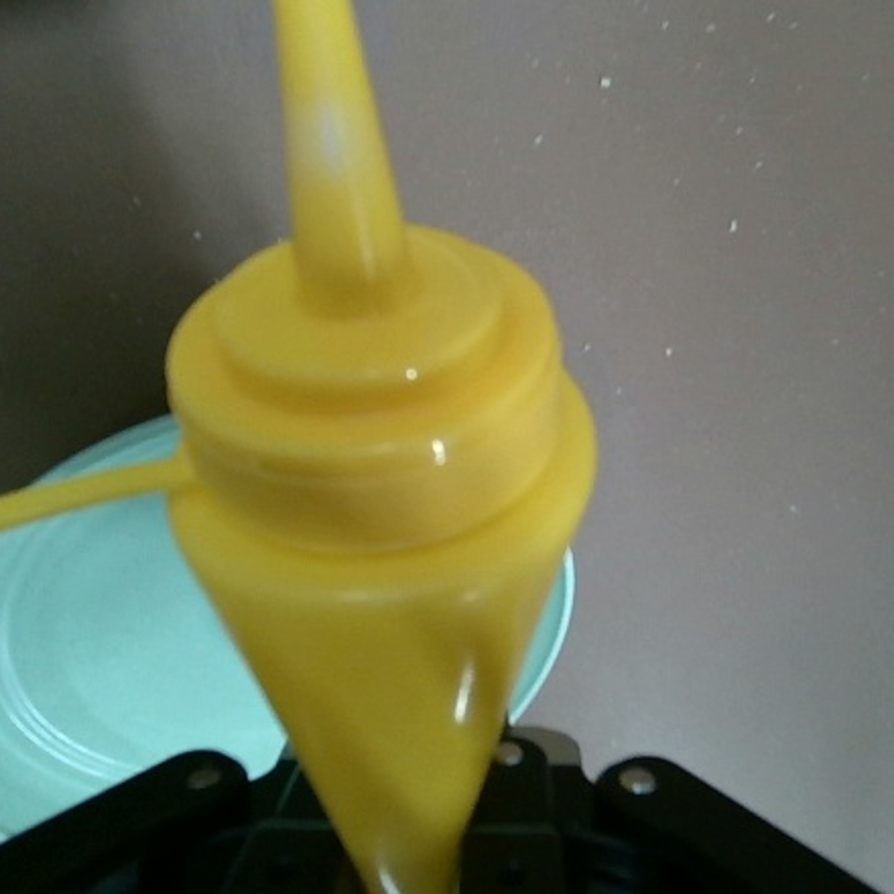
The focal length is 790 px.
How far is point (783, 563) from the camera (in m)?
0.373
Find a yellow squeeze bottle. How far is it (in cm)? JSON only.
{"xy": [389, 448], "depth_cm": 14.4}
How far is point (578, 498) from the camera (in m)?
0.245
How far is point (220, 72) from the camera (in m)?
0.182
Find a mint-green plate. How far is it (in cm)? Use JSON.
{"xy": [70, 661], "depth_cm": 24.1}
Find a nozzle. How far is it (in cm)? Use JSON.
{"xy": [348, 228], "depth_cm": 18.7}
